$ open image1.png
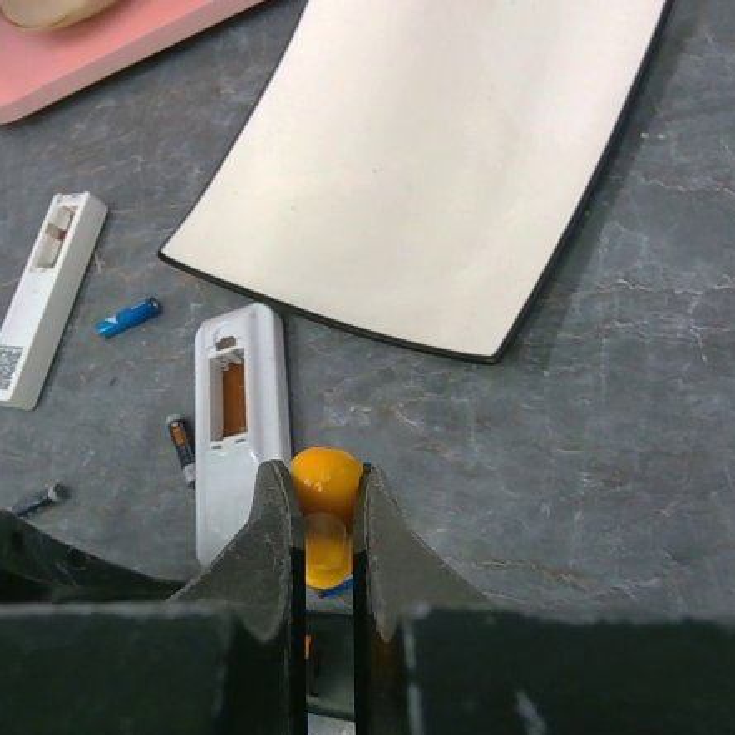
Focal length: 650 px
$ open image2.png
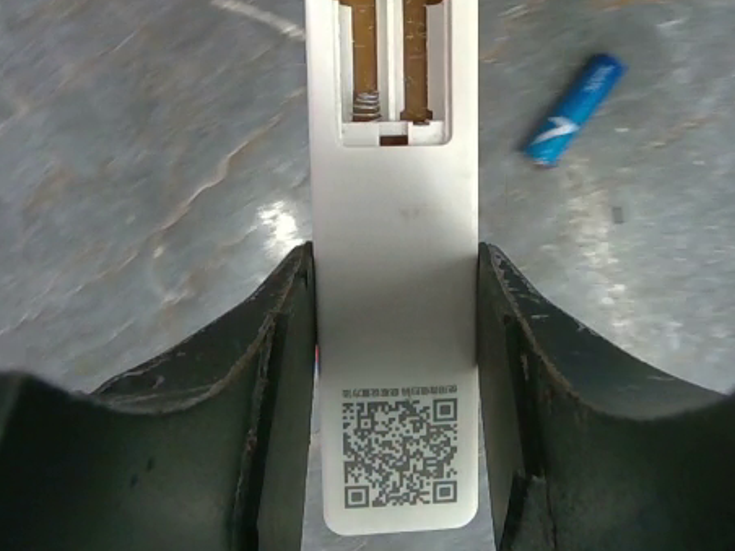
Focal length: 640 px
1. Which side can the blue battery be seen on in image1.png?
left
